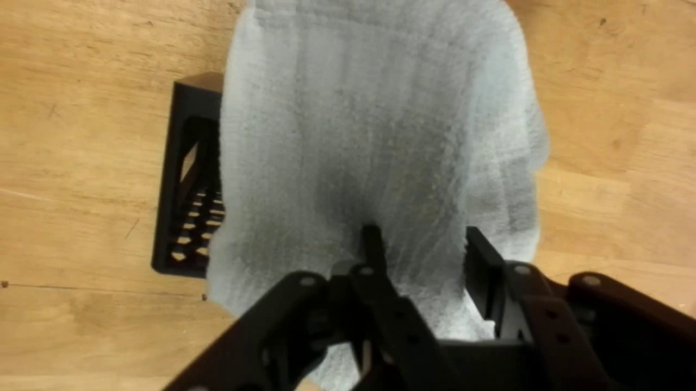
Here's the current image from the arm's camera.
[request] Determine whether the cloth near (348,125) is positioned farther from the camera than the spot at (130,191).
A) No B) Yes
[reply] A) No
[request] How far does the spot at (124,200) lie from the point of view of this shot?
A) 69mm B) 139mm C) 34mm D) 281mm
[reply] D) 281mm
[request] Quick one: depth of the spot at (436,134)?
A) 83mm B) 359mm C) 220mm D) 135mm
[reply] D) 135mm
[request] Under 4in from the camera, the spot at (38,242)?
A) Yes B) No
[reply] B) No
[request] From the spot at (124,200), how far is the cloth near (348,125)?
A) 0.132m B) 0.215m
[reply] B) 0.215m
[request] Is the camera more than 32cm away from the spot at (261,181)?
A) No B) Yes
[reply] A) No
